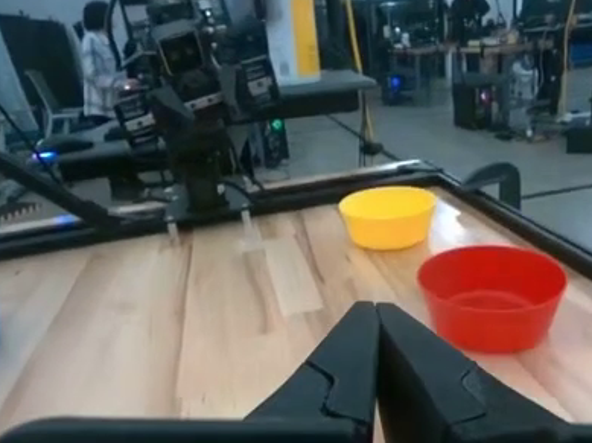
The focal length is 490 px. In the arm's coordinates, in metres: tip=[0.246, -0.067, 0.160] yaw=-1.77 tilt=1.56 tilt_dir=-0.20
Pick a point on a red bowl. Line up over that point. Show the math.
Red bowl: pixel (493, 286)
Where the gripper would land: below the picture
Error right in the picture ≈ 0.121 m
Error up in the picture ≈ 0.311 m
Picture right, in the arm's axes = (cos(yaw), sin(yaw)) = (cos(-1.77), sin(-1.77)) = (-0.198, -0.980)
Picture up, in the arm's axes = (-sin(yaw), cos(yaw)) = (0.980, -0.198)
Move = error right × picture right + error up × picture up = 0.121 × (-0.198, -0.980) + 0.311 × (0.980, -0.198) = (0.281, -0.180) m
New position = tip + move = (0.246, -0.067) + (0.281, -0.180) = (0.527, -0.247) m
Distance to move = √(0.281² + (-0.180)²) = 0.334 m
Lined up before moving (within 0.02 m)? 0.334 ≥ 0.02, so no
